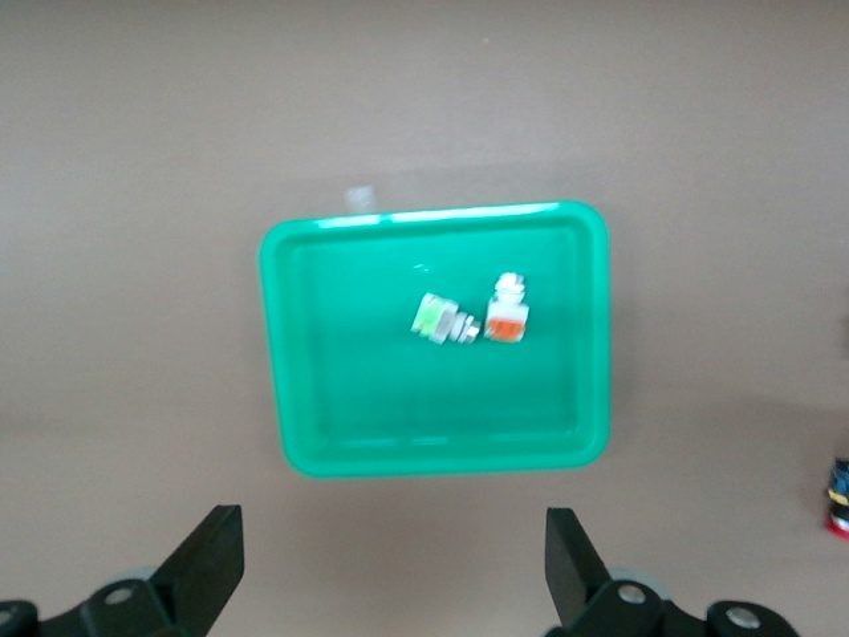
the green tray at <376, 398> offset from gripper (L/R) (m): left: 0.05
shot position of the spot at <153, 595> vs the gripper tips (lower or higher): lower
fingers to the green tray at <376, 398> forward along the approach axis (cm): 38
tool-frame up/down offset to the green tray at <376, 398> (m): down: 0.05
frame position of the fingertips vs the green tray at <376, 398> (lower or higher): lower
